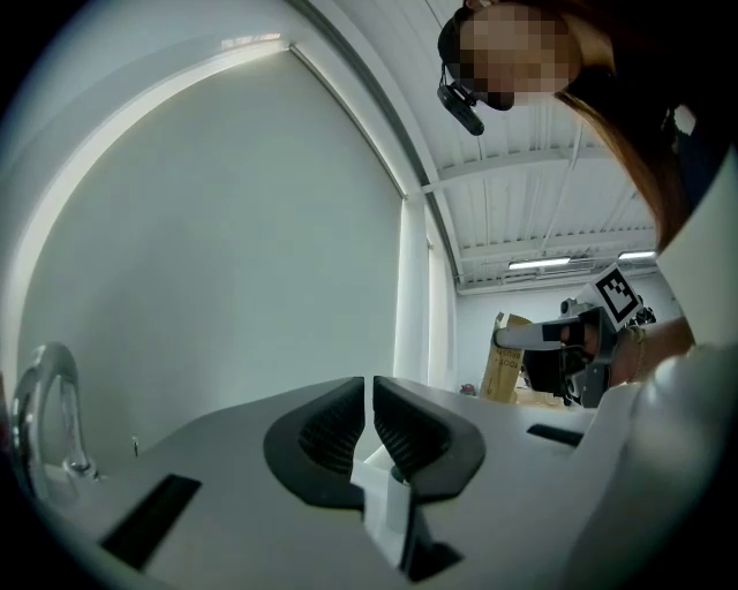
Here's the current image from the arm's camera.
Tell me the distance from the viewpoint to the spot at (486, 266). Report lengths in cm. 339 cm.
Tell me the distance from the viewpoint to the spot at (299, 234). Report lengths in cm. 60 cm.
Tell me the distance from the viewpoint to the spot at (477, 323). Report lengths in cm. 378 cm.
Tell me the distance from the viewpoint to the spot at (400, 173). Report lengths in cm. 144 cm.
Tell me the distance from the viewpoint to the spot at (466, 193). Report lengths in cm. 187 cm.
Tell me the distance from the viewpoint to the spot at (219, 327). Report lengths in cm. 36 cm.
